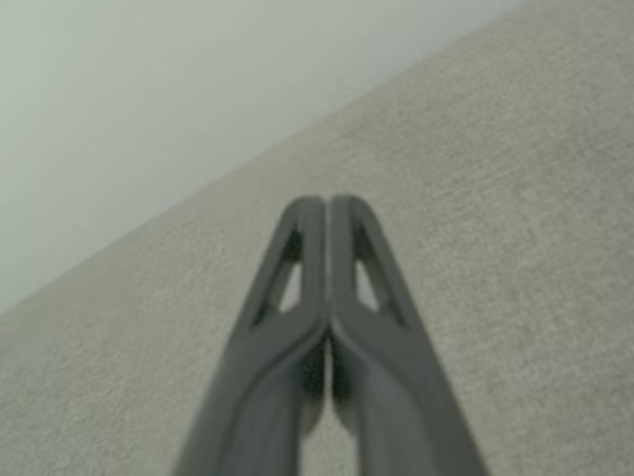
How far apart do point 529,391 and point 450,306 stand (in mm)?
51

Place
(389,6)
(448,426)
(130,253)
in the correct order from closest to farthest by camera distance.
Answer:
(448,426)
(130,253)
(389,6)

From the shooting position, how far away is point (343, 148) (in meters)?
0.427

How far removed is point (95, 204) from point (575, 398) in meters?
0.649

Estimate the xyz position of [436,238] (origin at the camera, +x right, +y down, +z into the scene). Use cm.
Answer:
(5.0, -0.1, 30.6)

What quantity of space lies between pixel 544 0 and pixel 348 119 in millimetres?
141

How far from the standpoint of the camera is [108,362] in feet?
1.310

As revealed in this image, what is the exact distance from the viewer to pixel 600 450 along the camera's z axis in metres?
0.205

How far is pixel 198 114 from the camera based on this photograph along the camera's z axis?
71.0cm

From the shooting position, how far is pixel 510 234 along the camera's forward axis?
28.1cm

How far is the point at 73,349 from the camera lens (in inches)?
17.21

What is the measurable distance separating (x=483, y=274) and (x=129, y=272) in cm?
27.8

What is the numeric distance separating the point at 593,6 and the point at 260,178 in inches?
8.80

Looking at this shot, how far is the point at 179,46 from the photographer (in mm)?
670

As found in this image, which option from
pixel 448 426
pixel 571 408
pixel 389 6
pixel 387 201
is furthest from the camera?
pixel 389 6

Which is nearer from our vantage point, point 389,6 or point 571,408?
point 571,408

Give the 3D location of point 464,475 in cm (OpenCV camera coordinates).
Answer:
(1.3, 2.0, 6.4)

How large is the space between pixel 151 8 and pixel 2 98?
0.188 meters

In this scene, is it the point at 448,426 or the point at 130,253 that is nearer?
the point at 448,426

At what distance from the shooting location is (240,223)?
0.431 metres

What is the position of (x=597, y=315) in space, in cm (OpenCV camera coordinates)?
(9.0, 2.4, 23.3)

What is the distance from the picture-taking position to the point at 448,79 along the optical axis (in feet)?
1.377
